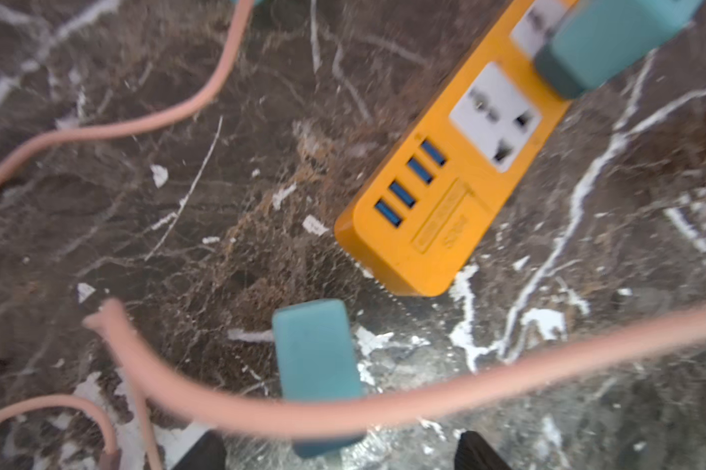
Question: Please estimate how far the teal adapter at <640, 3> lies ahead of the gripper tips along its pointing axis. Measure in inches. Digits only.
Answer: 2.8

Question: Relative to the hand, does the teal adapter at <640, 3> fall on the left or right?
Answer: right

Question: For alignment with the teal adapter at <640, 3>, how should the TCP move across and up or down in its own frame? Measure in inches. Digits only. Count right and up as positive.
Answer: 3.9, 4.2

